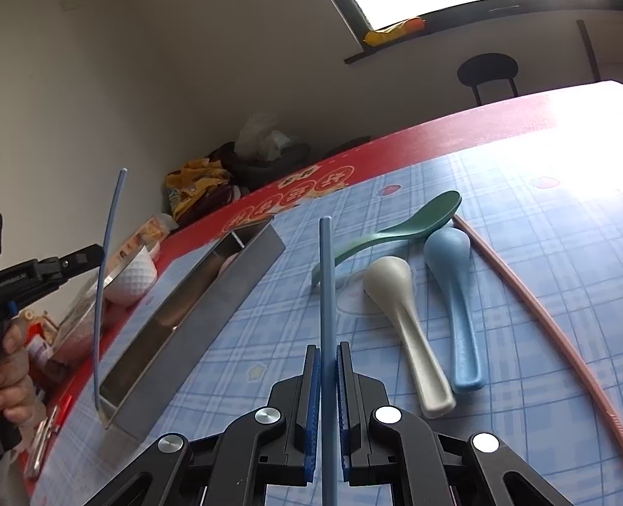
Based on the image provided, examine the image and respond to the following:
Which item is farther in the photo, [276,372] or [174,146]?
[174,146]

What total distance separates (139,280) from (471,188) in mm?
586

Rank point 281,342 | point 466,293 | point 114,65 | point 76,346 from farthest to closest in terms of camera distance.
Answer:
point 114,65 → point 76,346 → point 281,342 → point 466,293

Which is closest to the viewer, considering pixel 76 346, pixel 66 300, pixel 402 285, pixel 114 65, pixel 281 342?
pixel 402 285

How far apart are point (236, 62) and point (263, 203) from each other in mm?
1001

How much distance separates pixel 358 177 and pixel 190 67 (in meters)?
1.31

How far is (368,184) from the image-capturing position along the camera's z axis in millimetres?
400

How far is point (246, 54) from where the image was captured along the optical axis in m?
1.15

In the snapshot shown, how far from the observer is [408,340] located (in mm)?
165

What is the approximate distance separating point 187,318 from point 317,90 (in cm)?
119.1

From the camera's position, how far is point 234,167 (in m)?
1.15

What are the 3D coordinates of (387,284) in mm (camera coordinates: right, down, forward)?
(50, 20, 198)

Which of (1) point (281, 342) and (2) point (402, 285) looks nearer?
(2) point (402, 285)

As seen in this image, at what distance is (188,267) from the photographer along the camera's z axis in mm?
528

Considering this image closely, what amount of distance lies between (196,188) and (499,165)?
977 millimetres

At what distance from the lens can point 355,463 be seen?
0.197ft

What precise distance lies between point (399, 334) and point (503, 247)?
0.324 feet

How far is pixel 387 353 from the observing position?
17.3 cm

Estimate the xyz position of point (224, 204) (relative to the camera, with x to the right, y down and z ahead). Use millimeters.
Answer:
(-287, -163, 998)

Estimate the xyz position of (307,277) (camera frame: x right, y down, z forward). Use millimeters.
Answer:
(-4, 23, 291)

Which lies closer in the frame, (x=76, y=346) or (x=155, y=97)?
(x=76, y=346)

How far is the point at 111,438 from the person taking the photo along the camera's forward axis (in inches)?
9.40

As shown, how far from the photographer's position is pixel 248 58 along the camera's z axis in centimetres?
116.3
